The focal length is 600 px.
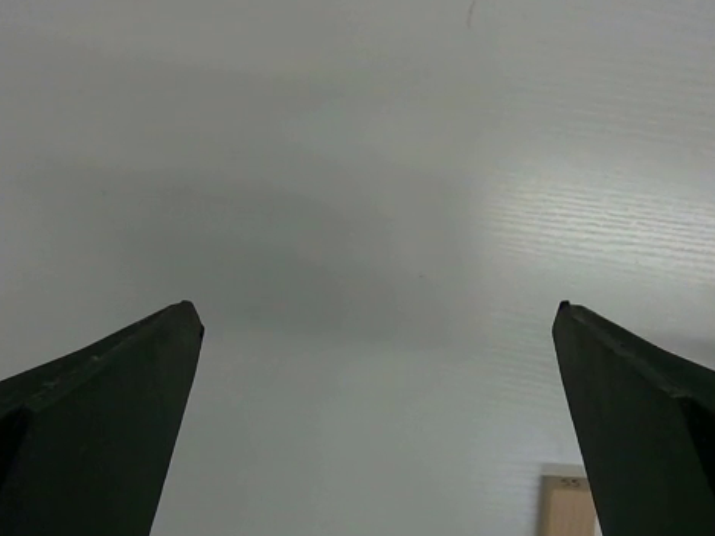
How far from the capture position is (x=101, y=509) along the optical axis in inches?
4.18

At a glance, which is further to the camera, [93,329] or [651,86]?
[93,329]

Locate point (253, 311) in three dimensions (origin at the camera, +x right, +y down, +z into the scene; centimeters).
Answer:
(-5.4, 2.3, 32.3)

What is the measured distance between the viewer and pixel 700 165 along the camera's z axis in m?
0.284

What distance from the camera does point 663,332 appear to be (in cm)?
29.8

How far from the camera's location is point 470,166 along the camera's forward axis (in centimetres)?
29.8

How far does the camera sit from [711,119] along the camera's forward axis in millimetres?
280

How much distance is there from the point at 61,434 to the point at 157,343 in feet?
0.118

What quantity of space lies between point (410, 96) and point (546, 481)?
0.215m

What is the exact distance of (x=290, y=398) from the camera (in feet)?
1.073

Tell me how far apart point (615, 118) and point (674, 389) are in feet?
0.771

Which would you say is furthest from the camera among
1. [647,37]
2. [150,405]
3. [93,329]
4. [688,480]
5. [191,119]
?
[93,329]

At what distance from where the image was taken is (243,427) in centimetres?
33.3

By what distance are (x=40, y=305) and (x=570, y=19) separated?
31.7 cm

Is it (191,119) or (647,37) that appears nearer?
(647,37)

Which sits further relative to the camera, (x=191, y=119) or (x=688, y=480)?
(x=191, y=119)

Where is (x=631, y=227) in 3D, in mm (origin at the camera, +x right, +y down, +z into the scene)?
(139, -20, 293)

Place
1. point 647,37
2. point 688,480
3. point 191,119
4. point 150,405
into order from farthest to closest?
point 191,119, point 647,37, point 150,405, point 688,480

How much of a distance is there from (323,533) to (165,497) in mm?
91

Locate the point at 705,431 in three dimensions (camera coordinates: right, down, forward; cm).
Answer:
(4.5, 2.1, 7.5)

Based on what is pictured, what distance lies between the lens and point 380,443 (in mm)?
324

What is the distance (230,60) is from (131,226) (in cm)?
10.2

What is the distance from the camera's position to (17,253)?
33.5 centimetres
